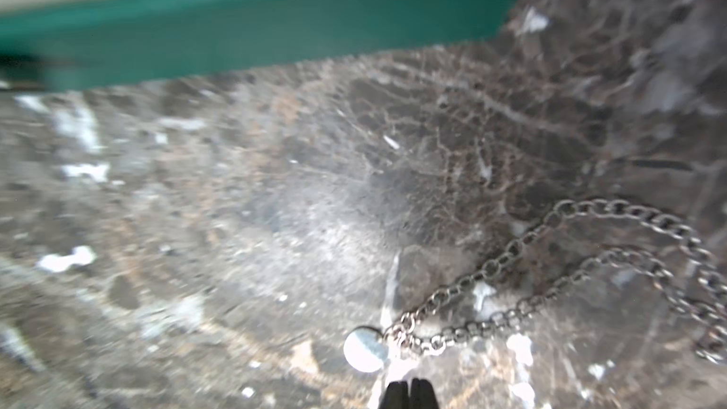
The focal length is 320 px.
object width the small round pendant at 366,349: 2 centimeters
the small round pendant at 366,349 range from camera: 13 centimeters
